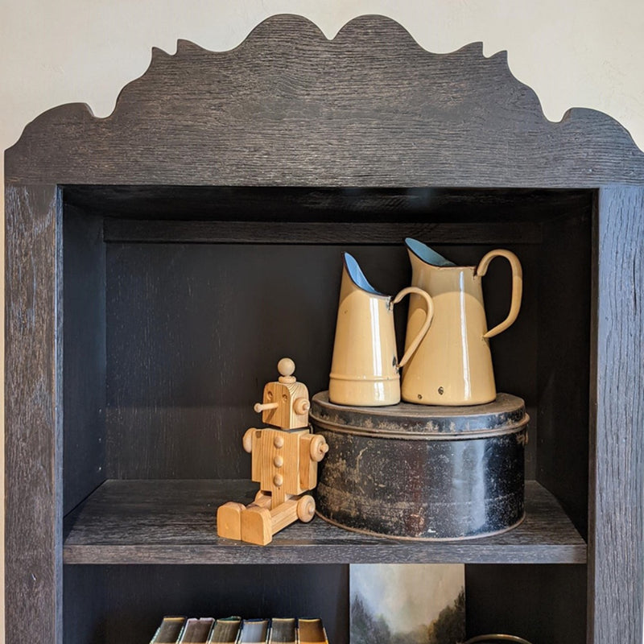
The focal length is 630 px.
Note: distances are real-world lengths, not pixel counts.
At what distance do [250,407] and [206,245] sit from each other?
0.91 ft

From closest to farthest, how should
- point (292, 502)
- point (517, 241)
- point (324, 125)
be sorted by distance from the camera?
point (324, 125)
point (292, 502)
point (517, 241)

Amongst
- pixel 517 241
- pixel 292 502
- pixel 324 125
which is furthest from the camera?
pixel 517 241

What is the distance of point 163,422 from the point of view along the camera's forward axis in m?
1.04

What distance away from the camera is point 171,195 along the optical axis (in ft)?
2.49

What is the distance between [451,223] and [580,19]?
394mm

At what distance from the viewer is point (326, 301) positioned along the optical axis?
3.43 ft

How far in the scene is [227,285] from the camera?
104 centimetres

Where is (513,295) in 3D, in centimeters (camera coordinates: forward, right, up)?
(87, 26, 4)

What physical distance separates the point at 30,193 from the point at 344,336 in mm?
418

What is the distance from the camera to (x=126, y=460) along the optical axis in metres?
1.04

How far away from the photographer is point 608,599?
2.39ft

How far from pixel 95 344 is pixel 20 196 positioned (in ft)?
1.07

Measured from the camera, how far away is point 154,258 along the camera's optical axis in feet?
3.39

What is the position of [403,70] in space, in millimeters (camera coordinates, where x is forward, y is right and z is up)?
(701, 90, 278)

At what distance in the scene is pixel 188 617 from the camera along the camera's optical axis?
3.35 ft

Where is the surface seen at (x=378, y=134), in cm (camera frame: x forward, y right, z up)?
(70, 6, 21)

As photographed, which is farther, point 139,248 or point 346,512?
point 139,248

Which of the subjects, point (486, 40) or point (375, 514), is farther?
point (486, 40)

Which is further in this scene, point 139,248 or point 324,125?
point 139,248

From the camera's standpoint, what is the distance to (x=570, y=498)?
854mm

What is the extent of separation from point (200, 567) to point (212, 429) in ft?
0.77

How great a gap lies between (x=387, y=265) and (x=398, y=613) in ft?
1.91
